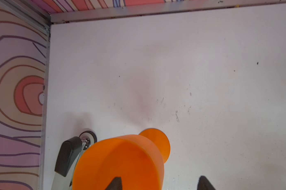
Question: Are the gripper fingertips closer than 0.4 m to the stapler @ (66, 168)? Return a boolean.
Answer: true

